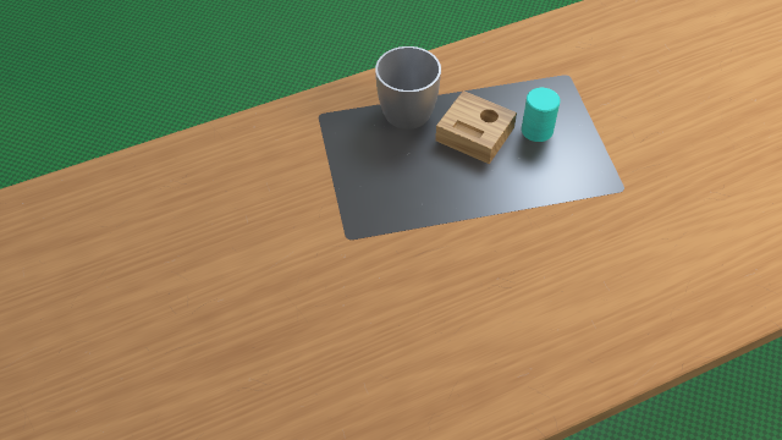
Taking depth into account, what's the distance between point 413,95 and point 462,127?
8 centimeters

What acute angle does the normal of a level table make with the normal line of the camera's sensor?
37 degrees

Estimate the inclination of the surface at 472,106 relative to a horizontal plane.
0 degrees

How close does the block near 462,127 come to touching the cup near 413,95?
2 centimeters

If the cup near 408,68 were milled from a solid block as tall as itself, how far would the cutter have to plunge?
7 centimeters

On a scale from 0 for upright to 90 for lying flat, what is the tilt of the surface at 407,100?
2 degrees

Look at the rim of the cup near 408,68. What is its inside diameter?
8 centimeters

